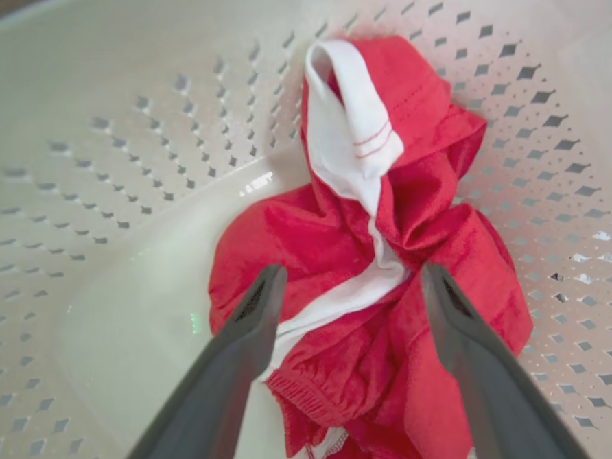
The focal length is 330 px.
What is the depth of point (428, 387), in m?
0.15
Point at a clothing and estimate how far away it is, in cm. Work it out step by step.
Location: (324, 232)
Edges: (297, 453), (459, 105)
Span in pixels = sqrt((459 - 297)**2 + (453 - 105)**2) = 384 px
True span ~ 19.7 cm
Depth = focal length * true span / span in pixels = 330 * 19.7 / 384 = 16.9 cm
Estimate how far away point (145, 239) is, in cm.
18.5
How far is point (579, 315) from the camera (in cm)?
18.1
